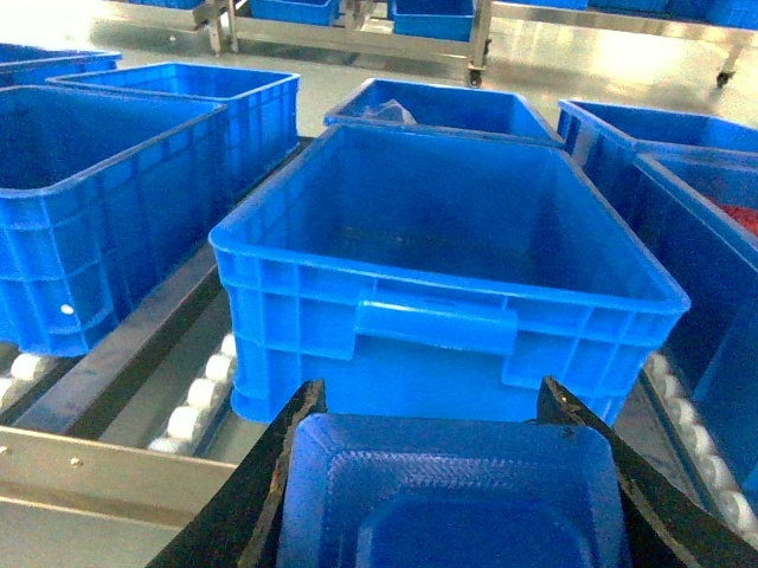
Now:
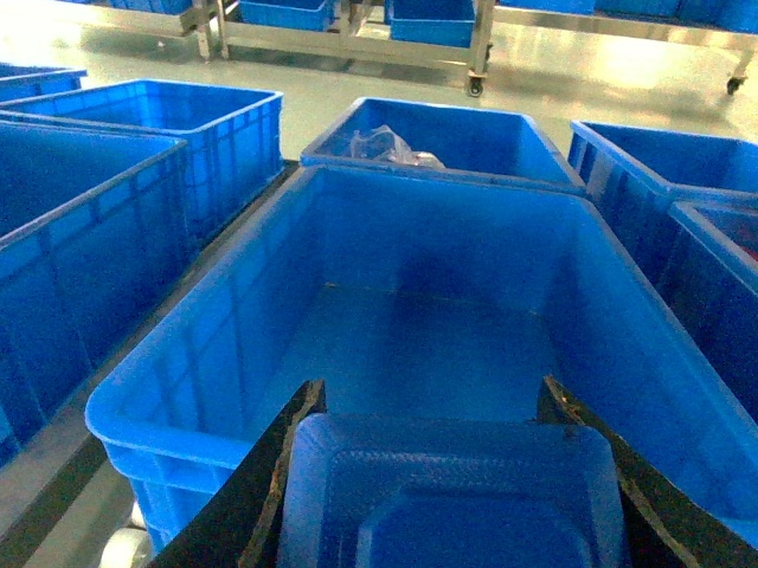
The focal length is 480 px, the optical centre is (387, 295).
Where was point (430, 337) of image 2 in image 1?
[434, 266]
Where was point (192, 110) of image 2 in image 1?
[218, 90]
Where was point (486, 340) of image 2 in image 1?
[480, 269]
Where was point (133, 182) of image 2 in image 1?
[189, 133]
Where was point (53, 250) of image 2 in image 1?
[138, 176]
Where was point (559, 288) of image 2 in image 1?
[541, 224]
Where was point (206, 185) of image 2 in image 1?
[238, 149]
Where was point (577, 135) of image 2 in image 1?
[564, 111]
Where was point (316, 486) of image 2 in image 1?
on the gripper
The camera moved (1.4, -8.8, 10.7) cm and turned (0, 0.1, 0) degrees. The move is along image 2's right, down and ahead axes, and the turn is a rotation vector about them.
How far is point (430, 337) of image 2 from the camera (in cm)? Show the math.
Match in image 1: (434, 266)
Lens distortion: small
Without the rotation = (434, 266) rotated by (0, -0.1, 0) degrees = (433, 266)
Parallax in y = 266 - 337 = -71 px
Pixels from centre = 266 - 295 = -29 px
Depth = (focal length * move down - pixels from centre * move ahead) / parallax = (480 * (-8.8) - (-29) * 10.7) / (-71) = (-4224 - (-310.3)) / (-71) = -3913.7 / (-71) = 55.1 cm
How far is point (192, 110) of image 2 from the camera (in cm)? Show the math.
Match in image 1: (218, 90)
Lens distortion: small
Without the rotation = (218, 90) rotated by (0, -0.1, 0) degrees = (217, 90)
Parallax in x = 217 - 192 = 25 px
Pixels from centre = 217 - 387 = -170 px
Depth = (focal length * move right - pixels from centre * move ahead) / parallax = (480 * 1.4 - (-170) * 10.7) / 25 = (672 - (-1819)) / 25 = 2491 / 25 = 99.6 cm
